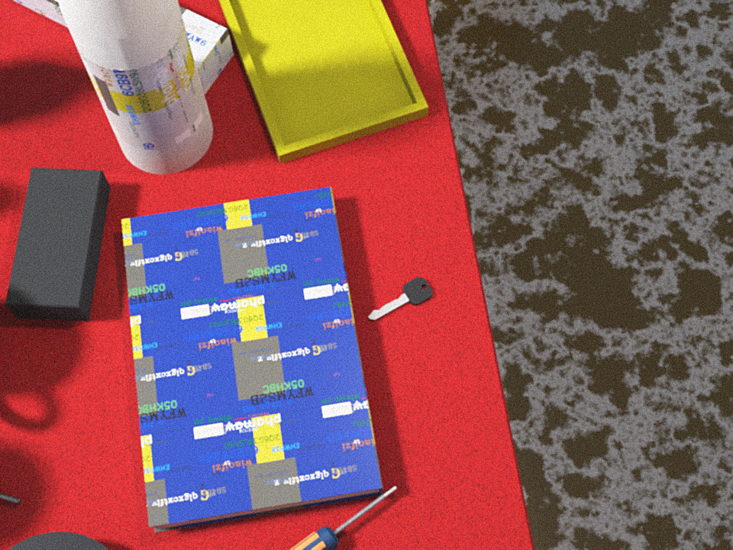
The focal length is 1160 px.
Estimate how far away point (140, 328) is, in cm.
85.6
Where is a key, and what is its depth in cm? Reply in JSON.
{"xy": [409, 296], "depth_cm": 88.0}
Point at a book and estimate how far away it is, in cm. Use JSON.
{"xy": [247, 361], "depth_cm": 84.4}
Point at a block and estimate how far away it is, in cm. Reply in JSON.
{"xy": [59, 244], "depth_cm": 87.4}
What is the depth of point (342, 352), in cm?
84.5
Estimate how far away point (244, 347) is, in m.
0.85
